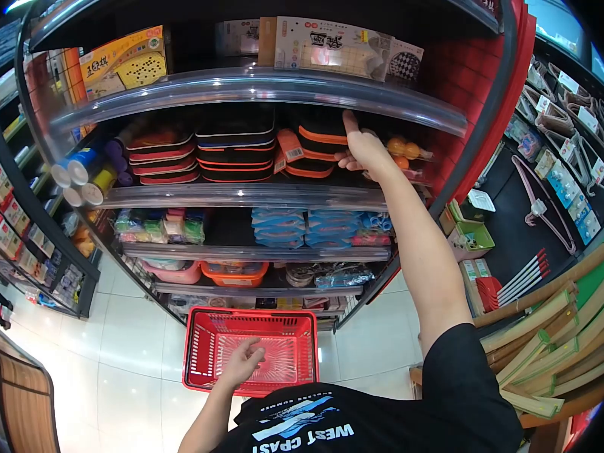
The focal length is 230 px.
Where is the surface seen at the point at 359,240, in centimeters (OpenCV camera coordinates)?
(17.9, 4.2, 70.1)

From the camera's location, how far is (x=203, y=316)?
2.519 ft

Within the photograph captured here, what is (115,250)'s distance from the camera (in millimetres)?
623

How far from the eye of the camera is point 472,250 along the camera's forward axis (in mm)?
1450

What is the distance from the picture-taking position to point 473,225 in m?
1.658

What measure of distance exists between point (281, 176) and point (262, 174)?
4.4cm

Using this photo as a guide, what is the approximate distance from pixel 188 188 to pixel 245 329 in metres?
0.654

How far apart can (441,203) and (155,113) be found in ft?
2.635

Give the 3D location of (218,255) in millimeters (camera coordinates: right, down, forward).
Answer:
(-271, 93, 716)

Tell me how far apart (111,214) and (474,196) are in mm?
2337

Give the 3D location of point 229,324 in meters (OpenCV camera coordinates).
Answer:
(-0.296, 0.404, 0.867)

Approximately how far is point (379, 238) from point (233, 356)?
54.6cm

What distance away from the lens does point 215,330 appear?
0.880 meters

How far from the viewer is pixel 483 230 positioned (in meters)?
1.618

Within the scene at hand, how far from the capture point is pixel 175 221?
58.5 cm

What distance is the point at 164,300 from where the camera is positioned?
946 millimetres

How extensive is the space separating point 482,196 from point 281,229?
1.927 meters

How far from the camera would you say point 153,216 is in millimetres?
571
